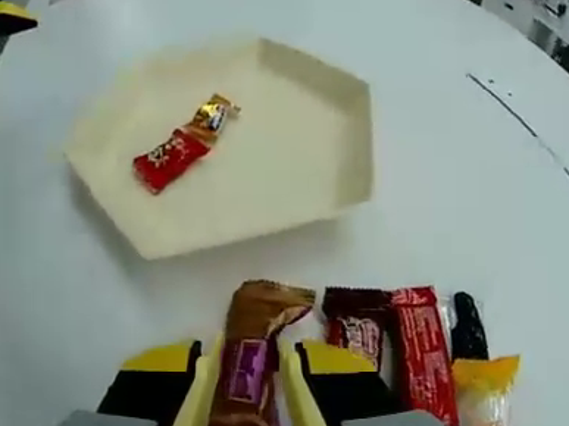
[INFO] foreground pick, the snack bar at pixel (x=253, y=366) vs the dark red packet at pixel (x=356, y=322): the snack bar
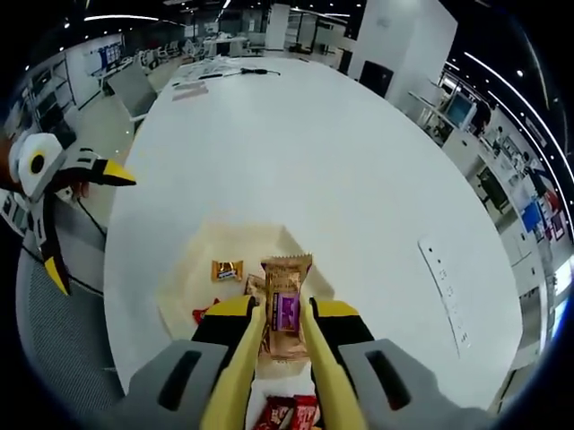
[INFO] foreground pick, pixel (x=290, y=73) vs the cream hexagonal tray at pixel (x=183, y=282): the cream hexagonal tray at pixel (x=183, y=282)
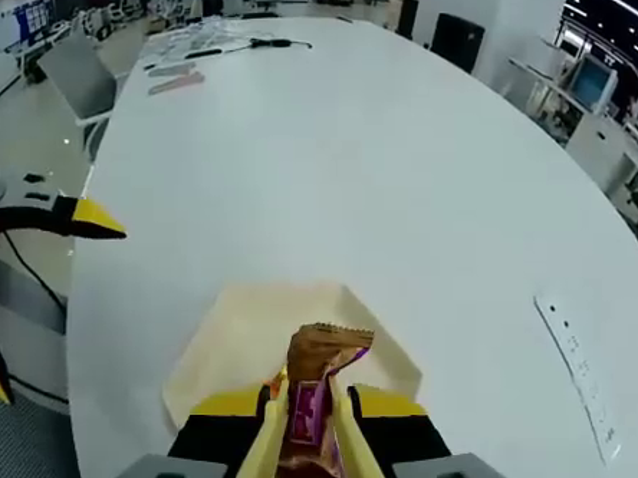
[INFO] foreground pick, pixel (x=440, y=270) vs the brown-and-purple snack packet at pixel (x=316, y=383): the brown-and-purple snack packet at pixel (x=316, y=383)
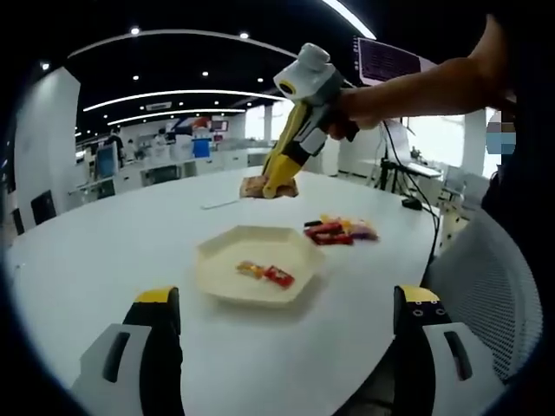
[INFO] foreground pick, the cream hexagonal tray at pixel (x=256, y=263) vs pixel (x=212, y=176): the cream hexagonal tray at pixel (x=256, y=263)
